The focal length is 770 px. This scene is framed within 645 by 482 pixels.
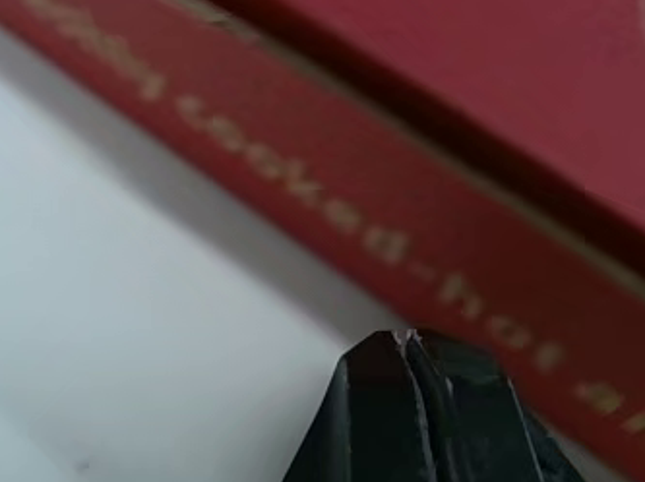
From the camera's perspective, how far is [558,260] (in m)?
0.079

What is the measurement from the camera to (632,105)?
0.266ft

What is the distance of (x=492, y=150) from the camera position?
0.252 ft

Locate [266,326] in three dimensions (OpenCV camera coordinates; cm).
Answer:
(-0.8, 1.2, 10.8)

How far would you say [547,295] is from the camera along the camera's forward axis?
0.083m

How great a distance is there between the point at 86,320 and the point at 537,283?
60 mm

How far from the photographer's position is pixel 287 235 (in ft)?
0.378

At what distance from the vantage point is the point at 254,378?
0.103 m

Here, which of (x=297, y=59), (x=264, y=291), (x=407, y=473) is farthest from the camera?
(x=264, y=291)

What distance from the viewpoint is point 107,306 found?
106 mm

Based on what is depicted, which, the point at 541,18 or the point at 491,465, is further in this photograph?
the point at 541,18

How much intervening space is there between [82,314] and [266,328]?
0.025 meters

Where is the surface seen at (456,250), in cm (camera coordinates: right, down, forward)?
(1.5, 0.1, 8.6)

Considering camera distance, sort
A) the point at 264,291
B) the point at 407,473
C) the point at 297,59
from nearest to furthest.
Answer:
the point at 407,473
the point at 297,59
the point at 264,291

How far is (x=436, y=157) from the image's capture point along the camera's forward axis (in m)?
0.081

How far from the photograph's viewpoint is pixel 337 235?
0.098 metres

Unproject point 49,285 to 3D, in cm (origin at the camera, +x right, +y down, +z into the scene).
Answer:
(-3.8, 0.6, 10.7)

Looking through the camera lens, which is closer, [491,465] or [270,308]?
[491,465]

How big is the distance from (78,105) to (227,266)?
38mm

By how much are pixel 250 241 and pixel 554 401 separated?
0.049 m

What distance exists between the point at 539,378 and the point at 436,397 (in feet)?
0.094
